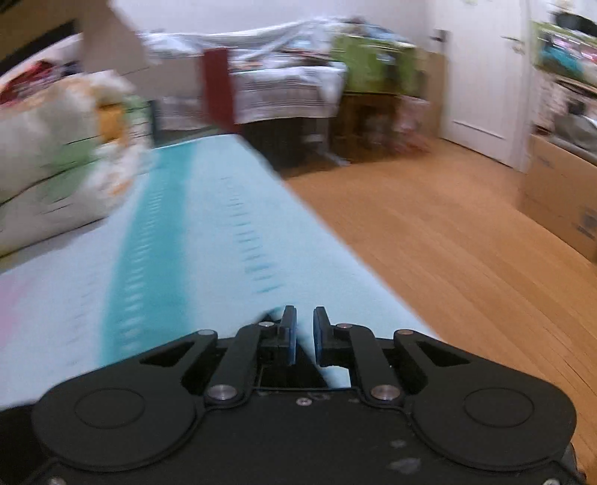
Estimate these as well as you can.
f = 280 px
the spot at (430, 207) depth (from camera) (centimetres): 110.9
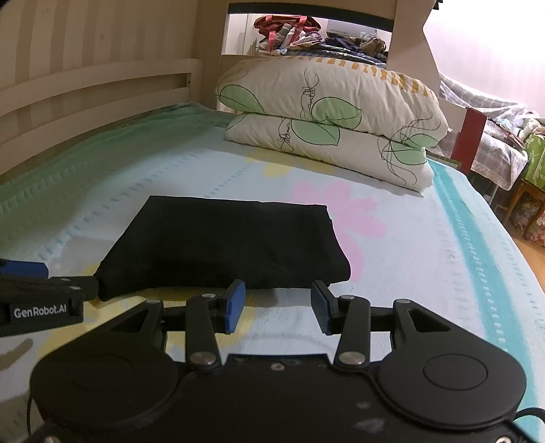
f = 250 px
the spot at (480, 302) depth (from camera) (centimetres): 31.3
